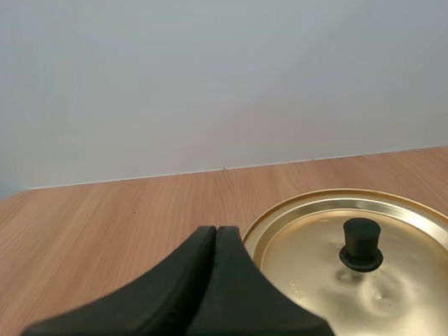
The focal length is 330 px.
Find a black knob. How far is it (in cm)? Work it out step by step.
Location: (362, 243)
Edges: (361, 218), (361, 272)
Apparent size = 272 - 218 = 54 px
Physical size: about 3.4 cm
Distance = focal length * physical size / apparent size = 330 * 3.4 / 54 = 20.8 cm
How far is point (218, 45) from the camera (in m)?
0.421
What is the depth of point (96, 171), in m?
0.492
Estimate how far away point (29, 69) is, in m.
0.415
